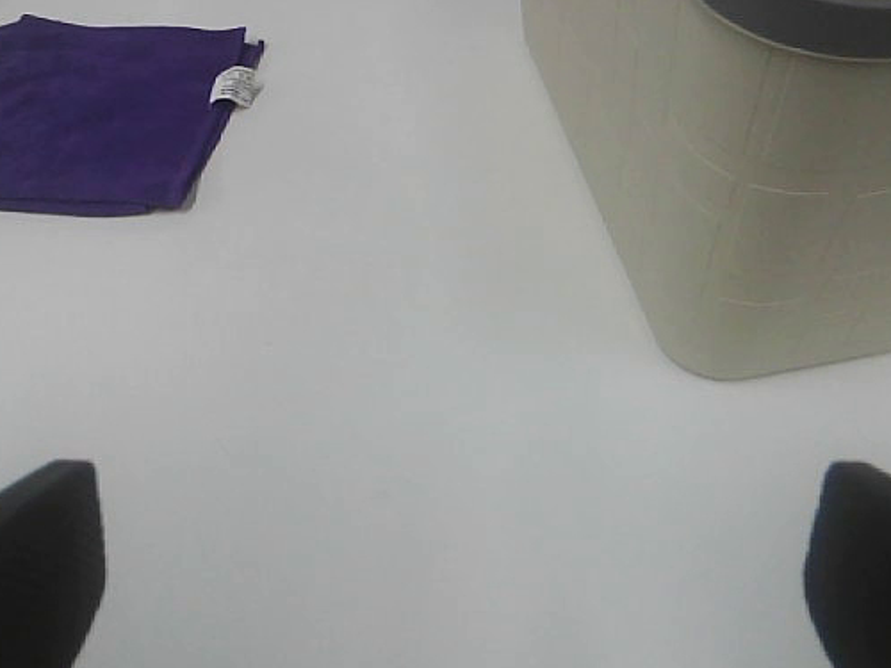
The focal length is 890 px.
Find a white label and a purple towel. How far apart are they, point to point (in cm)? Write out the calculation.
White label: at (234, 84), depth ≈ 57.5 cm
Purple towel: at (72, 120), depth ≈ 55.8 cm
Gap across the image ≈ 10.0 cm
Depth gap = 57.5 - 55.8 = 1.7 cm
Total distance = sqrt(gap across the image^2 + depth gap^2) = sqrt(10.0^2 + 1.7^2) = 10.1 cm
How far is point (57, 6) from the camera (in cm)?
64.3
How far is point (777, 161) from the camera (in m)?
0.314
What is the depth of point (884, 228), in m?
0.352
